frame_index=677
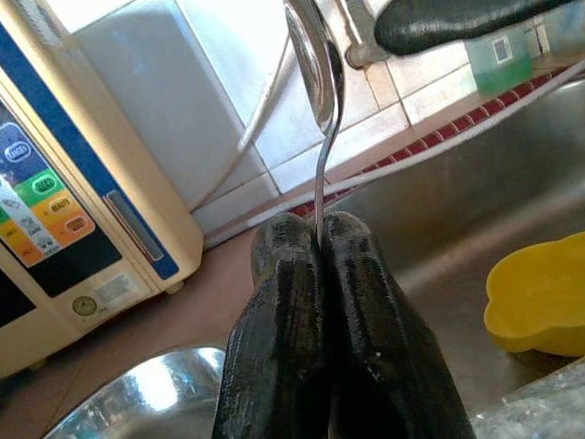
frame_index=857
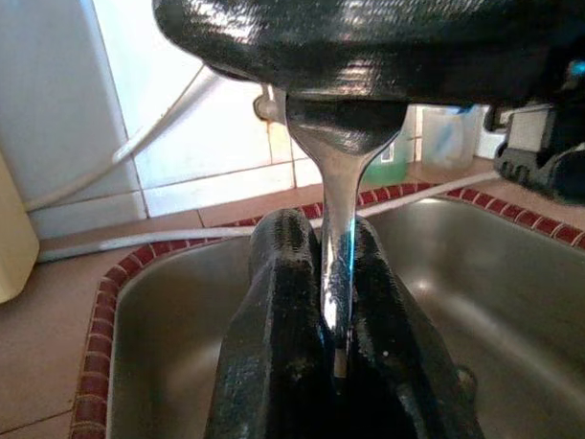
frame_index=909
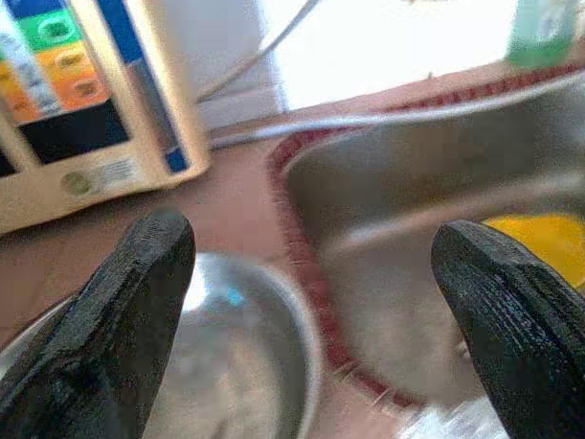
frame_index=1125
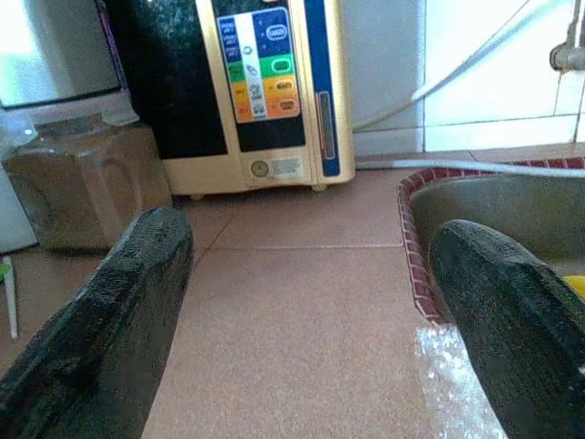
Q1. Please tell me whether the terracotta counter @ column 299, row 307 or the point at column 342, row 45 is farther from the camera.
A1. point at column 342, row 45

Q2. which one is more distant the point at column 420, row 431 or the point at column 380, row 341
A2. point at column 380, row 341

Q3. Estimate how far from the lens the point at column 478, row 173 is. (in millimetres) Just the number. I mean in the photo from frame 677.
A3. 432

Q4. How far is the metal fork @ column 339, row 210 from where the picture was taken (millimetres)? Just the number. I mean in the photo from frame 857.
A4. 76

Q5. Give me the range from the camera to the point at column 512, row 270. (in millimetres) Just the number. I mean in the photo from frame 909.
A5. 72

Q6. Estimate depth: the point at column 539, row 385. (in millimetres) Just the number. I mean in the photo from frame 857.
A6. 381

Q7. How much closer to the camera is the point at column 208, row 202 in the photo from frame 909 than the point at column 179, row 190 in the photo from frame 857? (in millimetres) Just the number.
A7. 136

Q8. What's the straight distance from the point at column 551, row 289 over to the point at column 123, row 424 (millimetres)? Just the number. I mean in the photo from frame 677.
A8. 341

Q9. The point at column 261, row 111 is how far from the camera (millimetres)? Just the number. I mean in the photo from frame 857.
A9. 461

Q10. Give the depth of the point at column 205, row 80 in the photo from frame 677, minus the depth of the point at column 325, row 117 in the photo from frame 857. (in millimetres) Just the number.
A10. 378

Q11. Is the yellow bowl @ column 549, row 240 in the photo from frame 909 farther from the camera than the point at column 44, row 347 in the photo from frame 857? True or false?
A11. true

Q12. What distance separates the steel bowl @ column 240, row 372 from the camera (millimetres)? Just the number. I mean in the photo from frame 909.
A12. 192

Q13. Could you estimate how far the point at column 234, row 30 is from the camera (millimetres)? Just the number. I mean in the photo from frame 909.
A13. 419

